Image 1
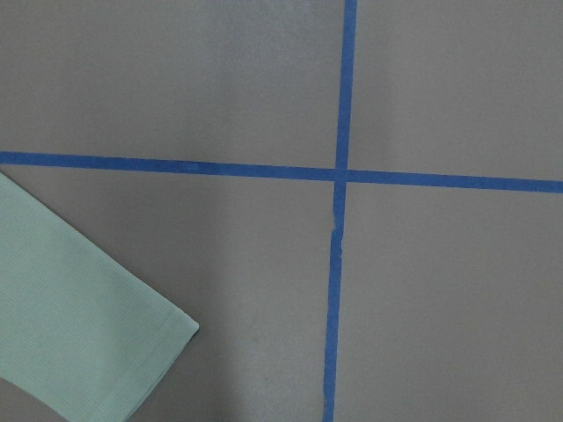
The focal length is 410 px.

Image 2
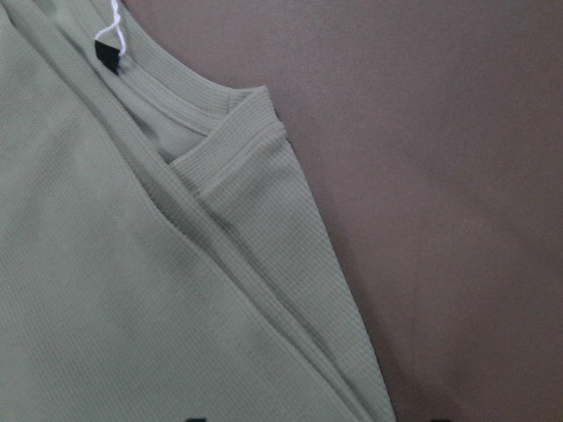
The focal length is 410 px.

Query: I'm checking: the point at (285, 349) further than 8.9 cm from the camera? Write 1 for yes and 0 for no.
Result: 1
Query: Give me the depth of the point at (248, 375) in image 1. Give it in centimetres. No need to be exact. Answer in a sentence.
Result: Measured from the camera, the point at (248, 375) in image 1 is 34 cm away.
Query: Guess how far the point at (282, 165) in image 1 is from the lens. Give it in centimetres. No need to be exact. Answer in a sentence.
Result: Along the camera's viewing axis, the point at (282, 165) in image 1 is 33 cm out.
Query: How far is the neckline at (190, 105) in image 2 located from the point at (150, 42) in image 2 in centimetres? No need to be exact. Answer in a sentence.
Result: The vector from the neckline at (190, 105) in image 2 to the point at (150, 42) in image 2 has a length of 5 cm.
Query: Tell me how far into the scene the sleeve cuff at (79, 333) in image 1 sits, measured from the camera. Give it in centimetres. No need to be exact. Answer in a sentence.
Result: As far as I can tell, the sleeve cuff at (79, 333) in image 1 is 33 cm from the camera.
